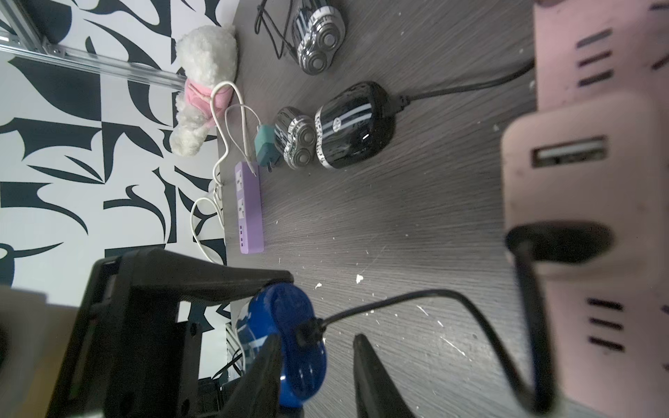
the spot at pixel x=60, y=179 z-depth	0.58 meters
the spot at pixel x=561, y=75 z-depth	0.09 meters
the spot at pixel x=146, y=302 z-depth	0.12 meters
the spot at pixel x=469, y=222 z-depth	0.14 meters
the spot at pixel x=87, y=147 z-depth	0.61 meters
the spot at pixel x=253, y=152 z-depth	0.47 meters
